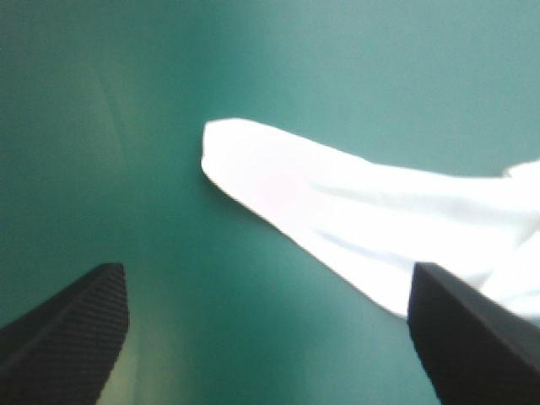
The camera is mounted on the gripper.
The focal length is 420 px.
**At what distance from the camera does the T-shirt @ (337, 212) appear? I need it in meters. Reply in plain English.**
Approximately 0.306 metres.

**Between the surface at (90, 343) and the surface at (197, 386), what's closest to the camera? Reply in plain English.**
The surface at (90, 343) is closer to the camera.

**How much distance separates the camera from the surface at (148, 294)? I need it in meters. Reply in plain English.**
0.303 metres or so.

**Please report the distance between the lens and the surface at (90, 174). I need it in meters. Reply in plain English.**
0.329 metres or so.

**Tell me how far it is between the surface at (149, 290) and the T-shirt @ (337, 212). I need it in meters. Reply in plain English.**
I get 0.148 metres.

